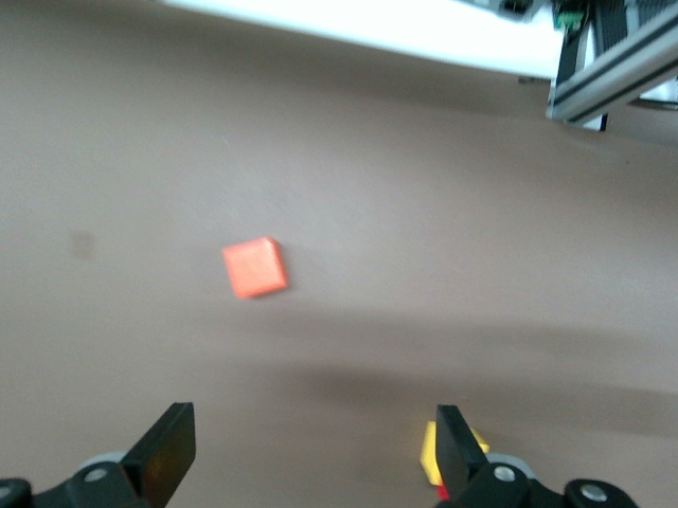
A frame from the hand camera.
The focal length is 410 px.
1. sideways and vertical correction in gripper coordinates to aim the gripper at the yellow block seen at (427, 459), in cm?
Right 10.5 centimetres / down 18.8 centimetres
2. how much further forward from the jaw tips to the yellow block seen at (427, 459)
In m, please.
Roughly 0.276 metres
